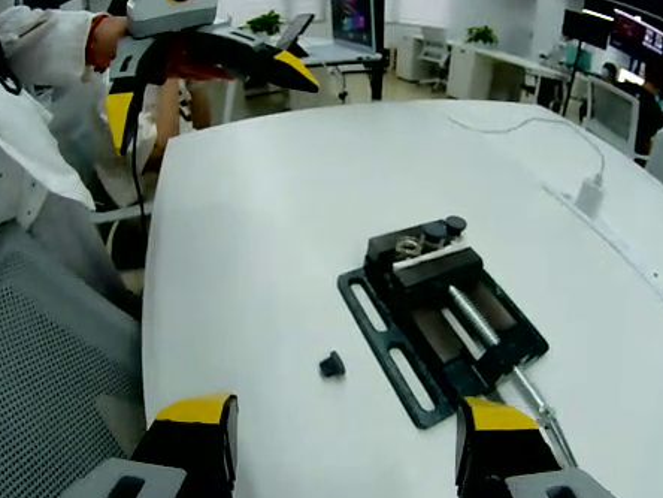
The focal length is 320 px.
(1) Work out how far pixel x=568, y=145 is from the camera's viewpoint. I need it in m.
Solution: About 0.601 m
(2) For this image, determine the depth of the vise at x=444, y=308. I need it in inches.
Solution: About 9.0 in
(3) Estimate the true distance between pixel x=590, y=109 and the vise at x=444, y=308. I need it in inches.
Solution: About 89.7 in
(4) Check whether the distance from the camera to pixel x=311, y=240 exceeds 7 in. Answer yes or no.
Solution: Yes
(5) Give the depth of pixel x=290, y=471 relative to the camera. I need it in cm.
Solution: About 16.2 cm
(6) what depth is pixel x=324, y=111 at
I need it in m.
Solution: About 0.654 m
